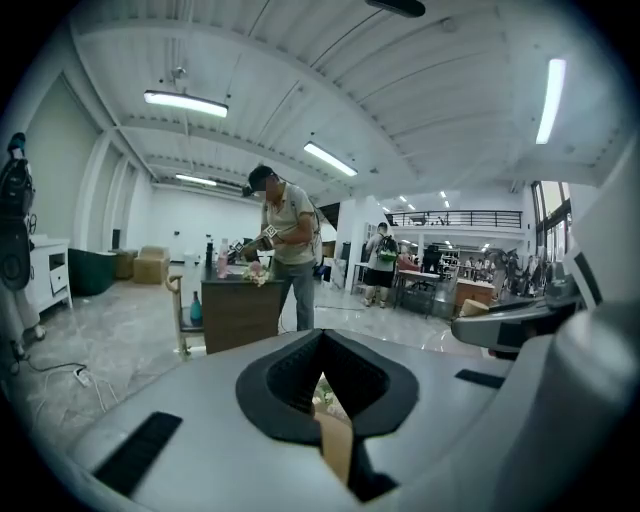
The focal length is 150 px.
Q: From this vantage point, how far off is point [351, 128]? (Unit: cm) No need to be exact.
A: 187 cm
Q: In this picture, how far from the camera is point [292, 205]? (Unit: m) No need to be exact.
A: 1.11 m
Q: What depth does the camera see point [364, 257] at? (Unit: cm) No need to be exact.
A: 392 cm
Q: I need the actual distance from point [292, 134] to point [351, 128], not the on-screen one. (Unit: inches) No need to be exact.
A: 39 in
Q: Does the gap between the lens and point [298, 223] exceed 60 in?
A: No
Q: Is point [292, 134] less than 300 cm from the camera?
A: Yes
